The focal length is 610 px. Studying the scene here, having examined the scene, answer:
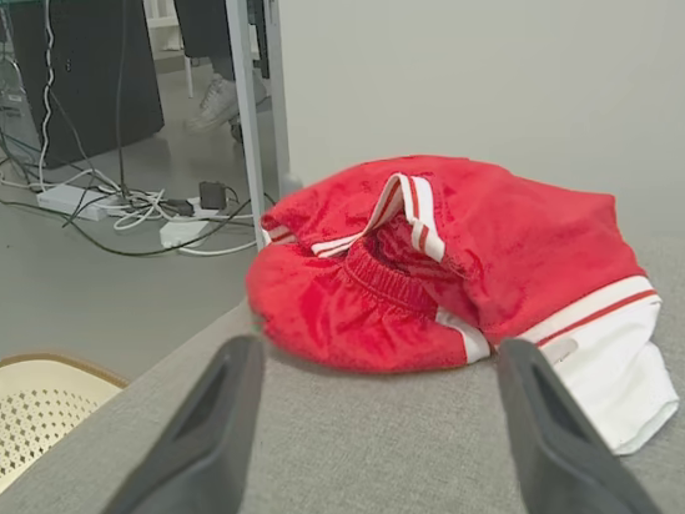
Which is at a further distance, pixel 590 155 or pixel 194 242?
pixel 194 242

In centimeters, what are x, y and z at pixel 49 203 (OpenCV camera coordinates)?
(-68.2, -12.1, 150.3)

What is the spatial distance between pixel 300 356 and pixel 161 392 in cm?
7.5

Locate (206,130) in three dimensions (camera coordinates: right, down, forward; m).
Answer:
(-0.390, -0.365, 1.858)

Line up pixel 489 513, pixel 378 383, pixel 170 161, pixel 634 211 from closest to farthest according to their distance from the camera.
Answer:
pixel 489 513
pixel 378 383
pixel 634 211
pixel 170 161

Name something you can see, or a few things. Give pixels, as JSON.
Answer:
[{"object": "desk", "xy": [236, 30]}]

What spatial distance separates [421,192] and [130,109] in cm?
160.8

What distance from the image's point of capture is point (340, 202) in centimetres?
37.7

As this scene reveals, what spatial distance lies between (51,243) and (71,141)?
437mm

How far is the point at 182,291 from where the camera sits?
113.4cm

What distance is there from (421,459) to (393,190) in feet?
0.450

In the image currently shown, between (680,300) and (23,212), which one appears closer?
(680,300)

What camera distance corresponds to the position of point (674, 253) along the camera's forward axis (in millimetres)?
426

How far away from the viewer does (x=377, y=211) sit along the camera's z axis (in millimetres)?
325

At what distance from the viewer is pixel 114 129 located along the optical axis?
1.746m

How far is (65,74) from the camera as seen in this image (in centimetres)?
162.4

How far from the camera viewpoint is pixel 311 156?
982 mm

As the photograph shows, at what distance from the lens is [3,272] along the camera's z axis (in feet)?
4.090
